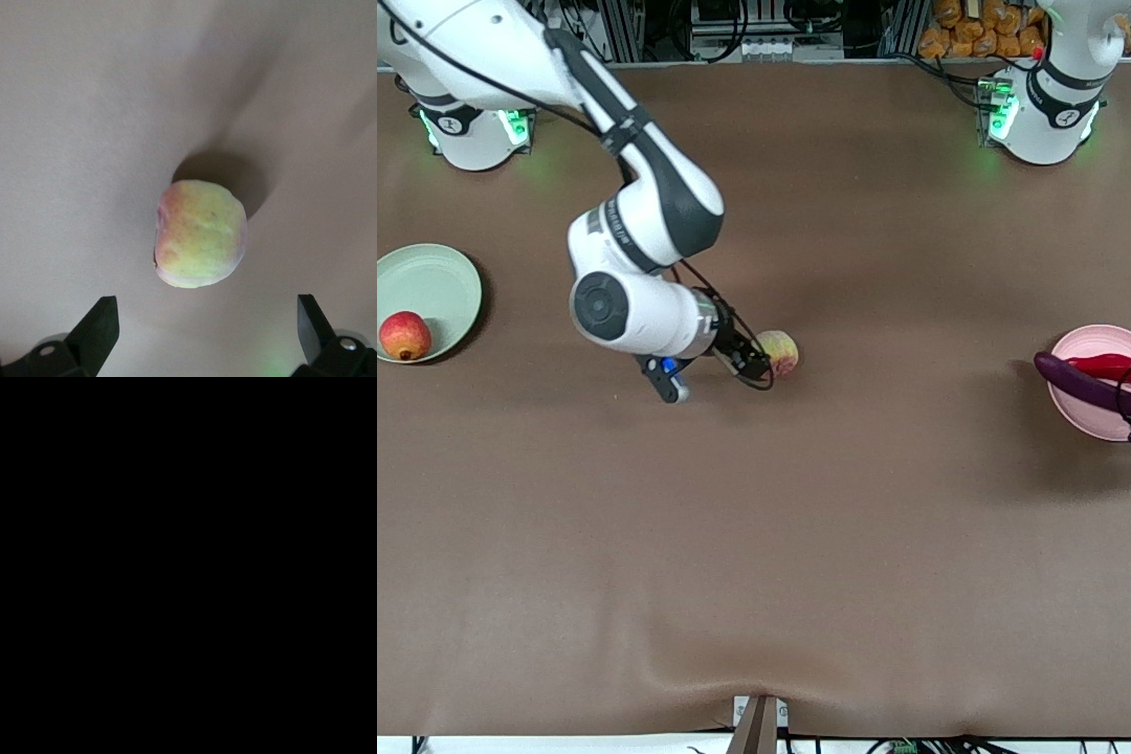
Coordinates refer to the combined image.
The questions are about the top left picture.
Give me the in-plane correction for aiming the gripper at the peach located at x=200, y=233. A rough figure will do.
left 0 in / up 1 in
